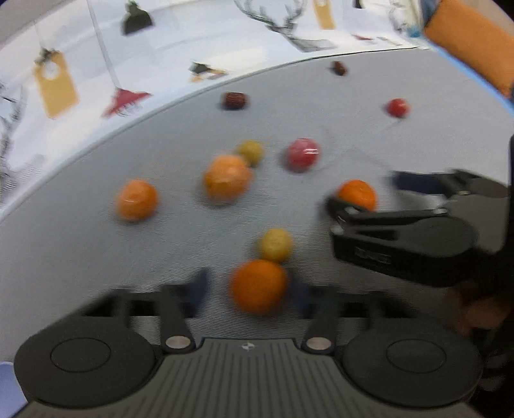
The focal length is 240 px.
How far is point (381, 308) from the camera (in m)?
0.08
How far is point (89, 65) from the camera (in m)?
0.27
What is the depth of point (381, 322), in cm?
6.4
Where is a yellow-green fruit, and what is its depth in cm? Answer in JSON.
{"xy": [276, 245], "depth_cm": 16.1}
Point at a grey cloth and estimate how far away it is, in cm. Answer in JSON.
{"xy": [96, 257], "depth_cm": 17.5}
